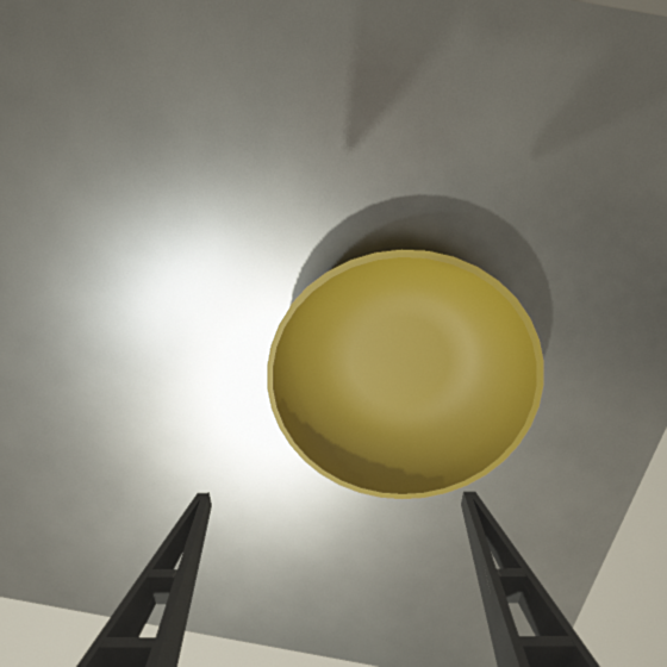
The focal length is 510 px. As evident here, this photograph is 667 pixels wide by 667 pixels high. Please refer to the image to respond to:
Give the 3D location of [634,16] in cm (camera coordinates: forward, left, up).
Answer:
(20.0, -11.7, 12.4)

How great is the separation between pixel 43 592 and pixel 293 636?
0.544 feet

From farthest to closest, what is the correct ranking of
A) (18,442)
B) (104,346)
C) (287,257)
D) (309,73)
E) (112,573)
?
(112,573) > (18,442) > (104,346) > (287,257) > (309,73)

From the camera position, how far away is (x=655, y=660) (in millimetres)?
319

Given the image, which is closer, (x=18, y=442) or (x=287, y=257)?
(x=287, y=257)

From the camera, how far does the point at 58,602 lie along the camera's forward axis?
13.26 inches

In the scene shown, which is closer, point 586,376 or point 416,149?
point 416,149

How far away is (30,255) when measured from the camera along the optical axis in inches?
9.95

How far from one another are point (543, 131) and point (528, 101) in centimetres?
1.4

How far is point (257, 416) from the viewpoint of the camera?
27.6 cm

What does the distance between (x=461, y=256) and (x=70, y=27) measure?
0.195 meters

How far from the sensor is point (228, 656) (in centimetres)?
34.5

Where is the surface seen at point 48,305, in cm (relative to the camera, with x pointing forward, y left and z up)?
(26.2, 14.6, 1.4)

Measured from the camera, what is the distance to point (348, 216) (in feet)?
0.771

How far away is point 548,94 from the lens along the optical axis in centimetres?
21.2

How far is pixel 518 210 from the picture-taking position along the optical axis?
22.9 cm

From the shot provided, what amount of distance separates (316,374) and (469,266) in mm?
93
